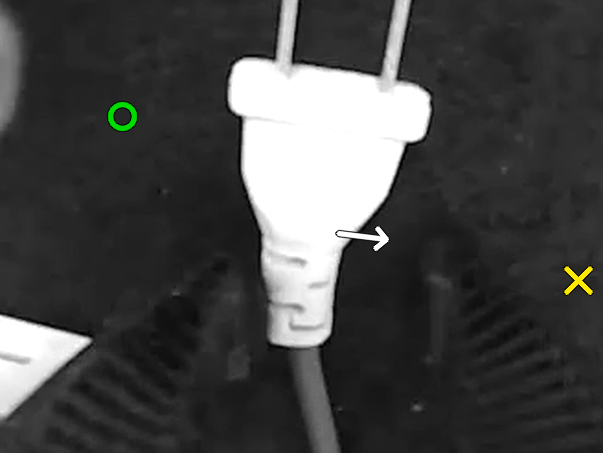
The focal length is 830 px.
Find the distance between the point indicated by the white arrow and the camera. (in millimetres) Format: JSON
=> {"answer_mm": 115}
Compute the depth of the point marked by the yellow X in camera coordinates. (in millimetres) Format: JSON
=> {"answer_mm": 116}
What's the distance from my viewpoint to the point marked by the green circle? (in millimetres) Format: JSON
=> {"answer_mm": 109}
